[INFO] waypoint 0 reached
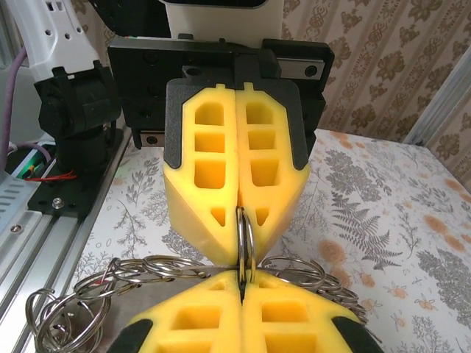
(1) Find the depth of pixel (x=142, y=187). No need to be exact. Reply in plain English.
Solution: The camera sees pixel (x=142, y=187) at a depth of 17 in.
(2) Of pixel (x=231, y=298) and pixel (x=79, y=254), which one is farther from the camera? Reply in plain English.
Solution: As for pixel (x=79, y=254) and pixel (x=231, y=298), the farther away is pixel (x=79, y=254).
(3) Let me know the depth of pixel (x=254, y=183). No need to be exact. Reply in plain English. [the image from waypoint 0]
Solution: Along the camera's viewing axis, pixel (x=254, y=183) is 4 in out.
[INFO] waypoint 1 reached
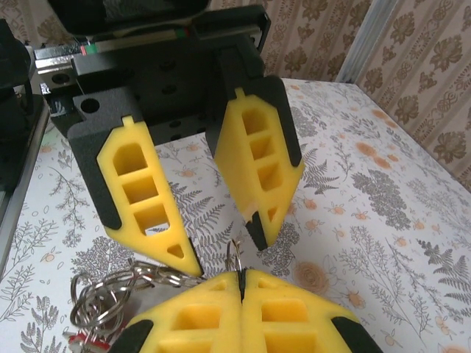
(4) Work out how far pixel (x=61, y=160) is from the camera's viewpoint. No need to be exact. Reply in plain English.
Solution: The camera sees pixel (x=61, y=160) at a depth of 15 in.
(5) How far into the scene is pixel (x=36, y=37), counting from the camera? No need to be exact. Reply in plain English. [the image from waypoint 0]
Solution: The z-distance from the camera to pixel (x=36, y=37) is 12 in.
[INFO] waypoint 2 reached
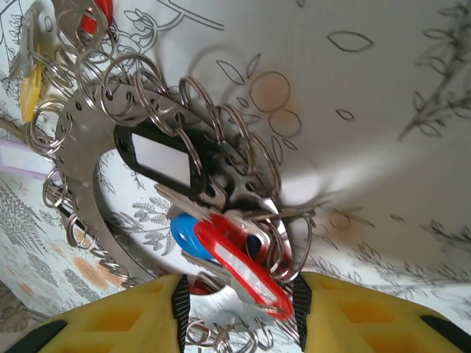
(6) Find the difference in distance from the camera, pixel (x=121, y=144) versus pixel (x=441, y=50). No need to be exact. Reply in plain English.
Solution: The depth of pixel (x=121, y=144) exceeds that of pixel (x=441, y=50) by 2 in.
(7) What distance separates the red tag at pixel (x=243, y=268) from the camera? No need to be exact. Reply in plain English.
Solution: The depth at the red tag at pixel (x=243, y=268) is 4 in.
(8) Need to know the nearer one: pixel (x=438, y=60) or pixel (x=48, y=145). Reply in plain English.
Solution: Between pixel (x=438, y=60) and pixel (x=48, y=145), the one more in the foreground is pixel (x=438, y=60).
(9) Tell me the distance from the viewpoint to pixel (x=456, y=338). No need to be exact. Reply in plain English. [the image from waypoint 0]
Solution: The distance between the lens and pixel (x=456, y=338) is 14 in.
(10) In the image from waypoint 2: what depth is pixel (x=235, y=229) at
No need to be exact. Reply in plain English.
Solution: Seen from the camera, pixel (x=235, y=229) lies at a depth of 4 in.
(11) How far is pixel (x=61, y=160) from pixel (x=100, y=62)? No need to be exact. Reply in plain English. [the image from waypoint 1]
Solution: The 3D distance between pixel (x=61, y=160) and pixel (x=100, y=62) comes to 13 in.
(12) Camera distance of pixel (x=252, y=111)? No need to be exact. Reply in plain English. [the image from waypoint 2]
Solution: Relative to the camera, pixel (x=252, y=111) sits at a depth of 3 in.
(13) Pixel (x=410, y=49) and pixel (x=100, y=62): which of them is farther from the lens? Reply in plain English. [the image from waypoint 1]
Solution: Ranking pixel (x=410, y=49) and pixel (x=100, y=62) by depth, the farther comes out as pixel (x=410, y=49).
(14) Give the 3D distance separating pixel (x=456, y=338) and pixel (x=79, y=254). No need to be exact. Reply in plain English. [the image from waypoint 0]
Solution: Taking depth into account, pixel (x=456, y=338) and pixel (x=79, y=254) are 18 in apart.
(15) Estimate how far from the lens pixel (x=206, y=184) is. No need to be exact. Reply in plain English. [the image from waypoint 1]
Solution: Measured from the camera, pixel (x=206, y=184) is 16 in away.
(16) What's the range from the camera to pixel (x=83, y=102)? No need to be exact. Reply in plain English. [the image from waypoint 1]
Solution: Pixel (x=83, y=102) lies at roughly 4 in from the camera.
